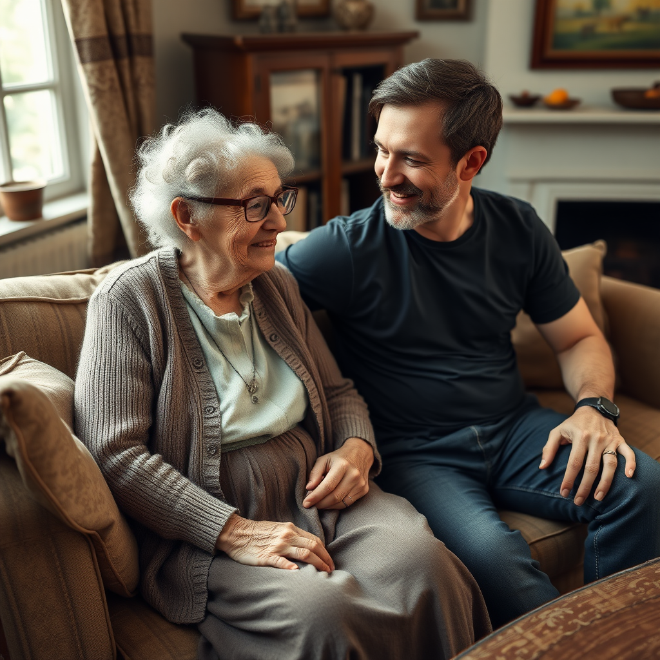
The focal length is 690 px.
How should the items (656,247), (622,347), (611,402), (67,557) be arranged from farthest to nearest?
(656,247) > (622,347) > (611,402) > (67,557)

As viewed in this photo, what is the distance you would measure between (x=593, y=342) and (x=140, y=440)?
1136 mm

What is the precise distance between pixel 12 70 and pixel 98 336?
1599 millimetres

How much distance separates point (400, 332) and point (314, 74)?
66.4 inches

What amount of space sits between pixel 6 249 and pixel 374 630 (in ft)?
5.67

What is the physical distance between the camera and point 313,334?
1543mm

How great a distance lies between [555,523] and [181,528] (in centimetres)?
83

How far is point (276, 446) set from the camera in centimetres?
136

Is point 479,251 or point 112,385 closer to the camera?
point 112,385

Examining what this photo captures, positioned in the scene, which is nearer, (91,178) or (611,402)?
(611,402)

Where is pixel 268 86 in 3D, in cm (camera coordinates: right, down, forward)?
(-24, -95, 268)

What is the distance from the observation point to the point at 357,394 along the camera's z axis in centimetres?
158

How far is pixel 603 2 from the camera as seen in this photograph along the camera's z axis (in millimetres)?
3186

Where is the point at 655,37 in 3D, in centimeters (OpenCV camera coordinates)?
(152, -137, 320)

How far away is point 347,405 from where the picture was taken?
1.52 m

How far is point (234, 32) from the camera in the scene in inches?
124

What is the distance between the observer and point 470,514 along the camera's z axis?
1417mm

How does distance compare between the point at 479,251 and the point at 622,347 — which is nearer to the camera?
the point at 479,251

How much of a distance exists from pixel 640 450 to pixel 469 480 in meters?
0.41

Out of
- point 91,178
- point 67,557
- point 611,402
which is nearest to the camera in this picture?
point 67,557

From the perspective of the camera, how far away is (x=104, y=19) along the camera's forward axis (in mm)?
2213

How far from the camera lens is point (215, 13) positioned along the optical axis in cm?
306

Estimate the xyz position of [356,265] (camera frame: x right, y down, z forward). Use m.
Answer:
(0.06, -0.15, 1.59)
